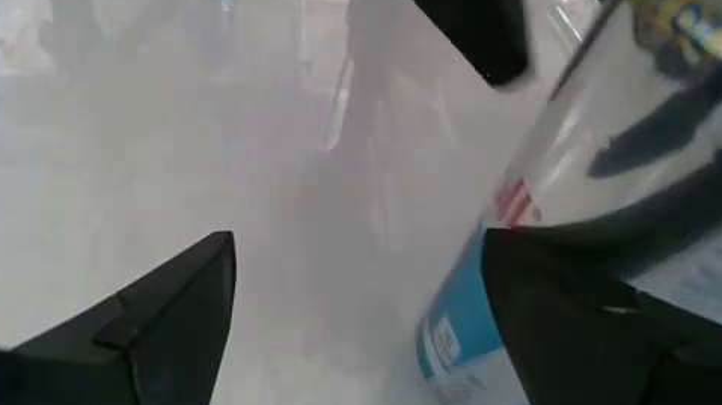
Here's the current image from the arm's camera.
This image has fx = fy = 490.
- the can seen at (657, 157) lateral displacement: 43 mm right
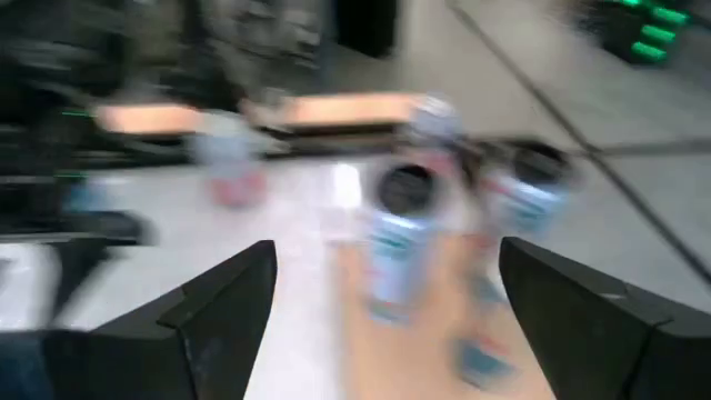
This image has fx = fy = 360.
- the can seen at (406, 188) lateral displacement: 24 mm right
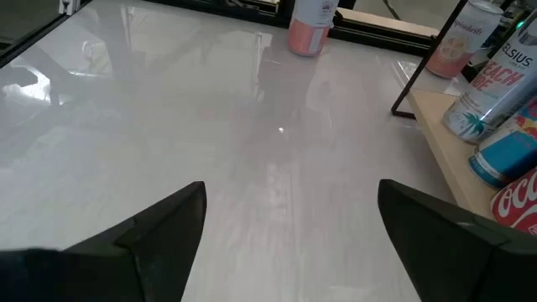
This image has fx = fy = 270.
- the red Coca-Cola can seen at (513, 202) lateral displacement: 192 mm right
